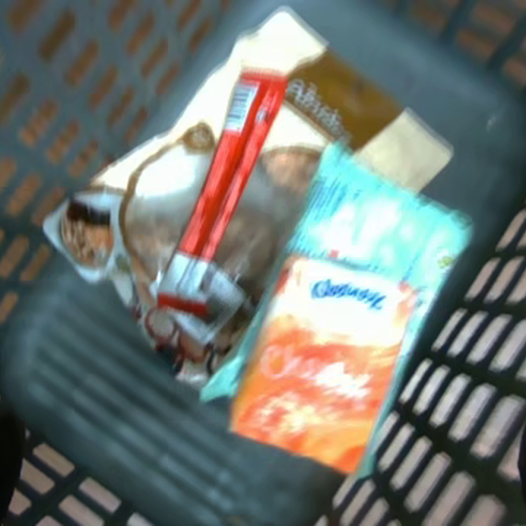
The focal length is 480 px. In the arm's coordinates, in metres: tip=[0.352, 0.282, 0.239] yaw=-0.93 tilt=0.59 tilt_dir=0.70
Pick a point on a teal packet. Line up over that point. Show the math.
Teal packet: pixel (373, 227)
Going straight down, the gripper lands at: (270, 384)
Error right in the image ≈ 0.043 m
Error up in the image ≈ 0.064 m
Image right, in the arm's axes = (cos(yaw), sin(yaw)) = (cos(-0.93), sin(-0.93)) = (0.598, -0.802)
Image up, in the arm's axes = (-sin(yaw), cos(yaw)) = (0.802, 0.598)
Move = error right × image right + error up × image up = 0.043 × (0.598, -0.802) + 0.064 × (0.802, 0.598) = (0.077, 0.004) m
New position = tip + move = (0.352, 0.282) + (0.077, 0.004) = (0.429, 0.286) m
Distance to move = √(0.077² + 0.004²) = 0.077 m
Already lined up (within 0.02 m)? 0.077 ≥ 0.02, so no
